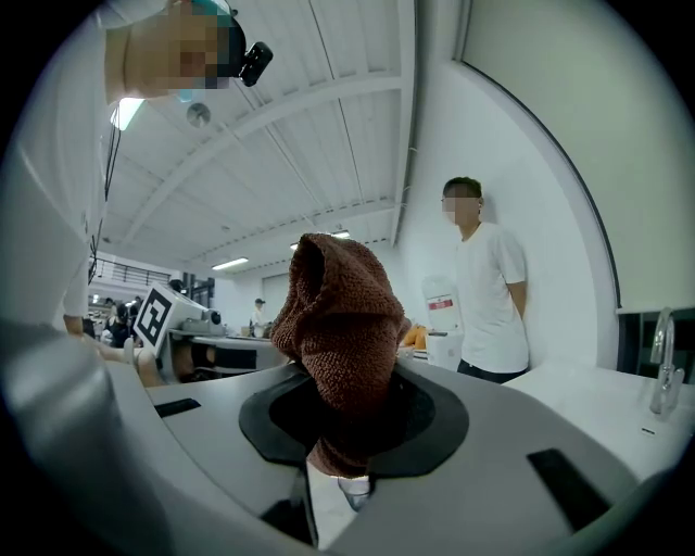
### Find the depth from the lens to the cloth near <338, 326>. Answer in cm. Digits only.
6.6

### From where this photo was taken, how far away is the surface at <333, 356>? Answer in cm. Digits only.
6.3

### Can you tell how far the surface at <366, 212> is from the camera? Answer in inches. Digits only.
107.1

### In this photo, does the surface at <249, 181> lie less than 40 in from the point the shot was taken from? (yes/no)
No.

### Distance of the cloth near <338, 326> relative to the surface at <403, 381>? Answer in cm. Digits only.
4.2

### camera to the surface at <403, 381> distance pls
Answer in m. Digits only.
0.068

